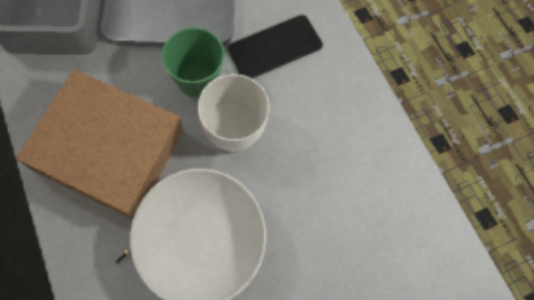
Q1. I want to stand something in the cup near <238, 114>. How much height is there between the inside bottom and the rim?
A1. 75 millimetres.

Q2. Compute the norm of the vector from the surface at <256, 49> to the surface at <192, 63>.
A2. 104 millimetres.

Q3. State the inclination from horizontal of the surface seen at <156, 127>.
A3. 0 degrees.

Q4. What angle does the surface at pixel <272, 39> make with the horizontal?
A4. 0 degrees.

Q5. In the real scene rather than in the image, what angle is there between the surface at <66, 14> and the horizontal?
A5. 0 degrees.

